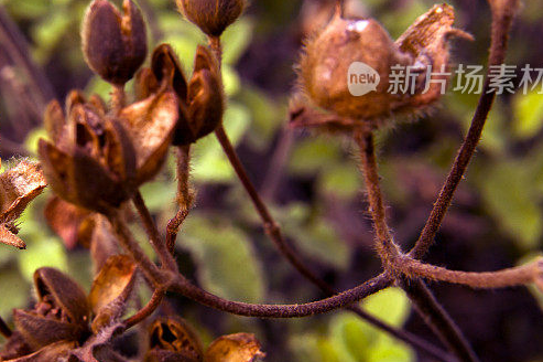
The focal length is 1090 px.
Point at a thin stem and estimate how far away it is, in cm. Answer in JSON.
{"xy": [495, 60], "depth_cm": 9.7}
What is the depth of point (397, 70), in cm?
9.5
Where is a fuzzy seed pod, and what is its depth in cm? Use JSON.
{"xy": [113, 40], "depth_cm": 10.6}
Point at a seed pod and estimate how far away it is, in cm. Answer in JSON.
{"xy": [347, 61], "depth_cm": 9.5}
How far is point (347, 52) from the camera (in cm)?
9.5
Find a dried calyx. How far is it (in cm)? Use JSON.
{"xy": [372, 71], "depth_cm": 9.4}
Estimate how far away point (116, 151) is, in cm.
9.1
